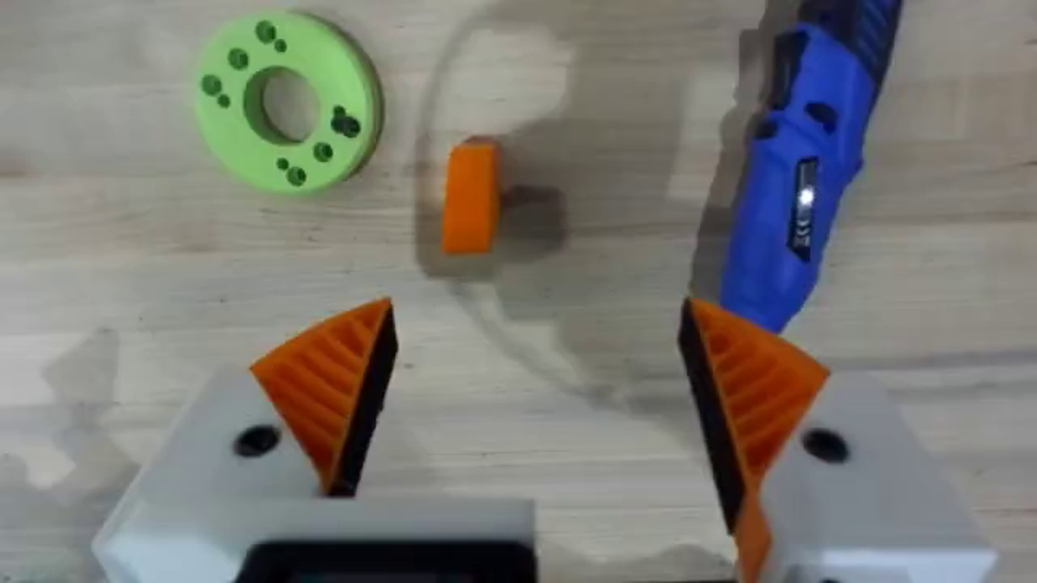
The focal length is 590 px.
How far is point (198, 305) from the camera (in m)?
0.34
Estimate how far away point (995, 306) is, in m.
0.34
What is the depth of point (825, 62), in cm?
26.8
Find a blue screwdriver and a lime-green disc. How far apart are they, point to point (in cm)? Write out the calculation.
Blue screwdriver: at (833, 54), depth: about 26.7 cm
Lime-green disc: at (268, 42), depth: about 28.6 cm
Gap across the image: about 26.4 cm
Depth gap = 28.6 - 26.7 = 1.9 cm
Distance = sqrt(gap across the image^2 + depth gap^2) = sqrt(26.4^2 + 1.9^2) = 26.5 cm
